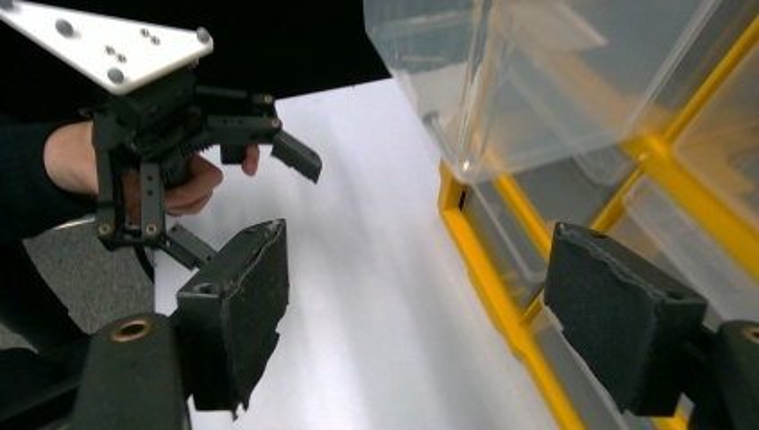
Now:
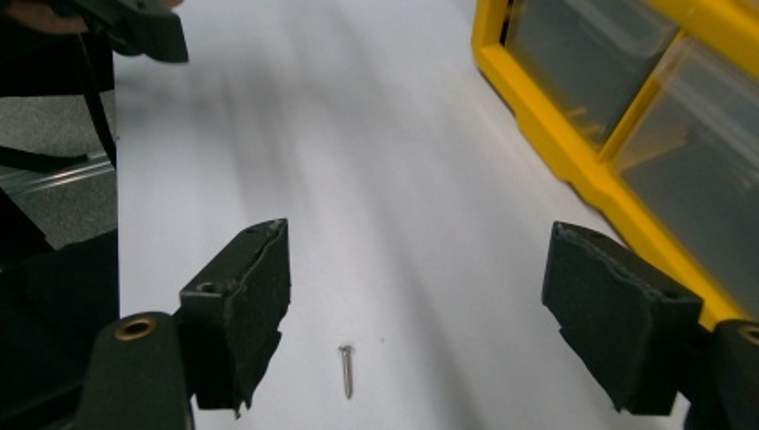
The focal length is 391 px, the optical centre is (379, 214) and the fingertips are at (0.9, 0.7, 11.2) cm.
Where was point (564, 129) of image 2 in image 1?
[497, 289]
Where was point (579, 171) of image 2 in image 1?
[504, 328]
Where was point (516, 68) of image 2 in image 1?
[468, 231]
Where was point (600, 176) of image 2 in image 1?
[519, 336]
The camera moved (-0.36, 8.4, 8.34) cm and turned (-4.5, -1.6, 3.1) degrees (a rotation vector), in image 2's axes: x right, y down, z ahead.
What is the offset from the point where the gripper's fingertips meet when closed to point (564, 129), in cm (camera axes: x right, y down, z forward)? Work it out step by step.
In image 1: (497, 289)
Lens distortion: small
Corrected for the turn = (497, 289) rotated by (4.5, 1.6, -3.1) degrees = (511, 251)
Shift in y = 251 - 129 = 122 px
Pixels from centre = 251 - 214 = 37 px
Depth = (focal length * move down - pixels from centre * move ahead) / shift = (391 * 8.4 - 37 * 8.34) / 122 = (3284.4 - 308.58) / 122 = 2975.82 / 122 = 24.4 cm
Right of the camera = (x - centre x) * depth / focal length = (564 - 379) * 24.4 / 391 = 11.5 cm
Down from the camera = (y - centre y) * depth / focal length = (129 - 214) * 24.4 / 391 = -5.3 cm
Offset = (right, down, depth) - fingertips = (11.5, -5.3, 24.4) - (0.9, 0.7, 11.2) = (10.6, -6.0, 13.2) cm
Would closing now pinch that exact spot? no
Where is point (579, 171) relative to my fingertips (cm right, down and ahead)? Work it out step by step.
In image 1: (504, 328)
Lens distortion: small
Corrected for the turn = (504, 328) rotated by (4.5, 1.6, -3.1) degrees = (519, 289)
Shift in y = 289 - 171 = 118 px
Pixels from centre = 289 - 214 = 75 px
Depth = (focal length * move down - pixels from centre * move ahead) / shift = (391 * 8.4 - 75 * 8.34) / 118 = (3284.4 - 625.5) / 118 = 2658.9 / 118 = 22.5 cm
Right of the camera = (x - centre x) * depth / focal length = (579 - 379) * 22.5 / 391 = 11.5 cm
Down from the camera = (y - centre y) * depth / focal length = (171 - 214) * 22.5 / 391 = -2.5 cm
Offset = (right, down, depth) - fingertips = (11.5, -2.5, 22.5) - (0.9, 0.7, 11.2) = (10.6, -3.2, 11.3) cm
Would closing now pinch that exact spot? no
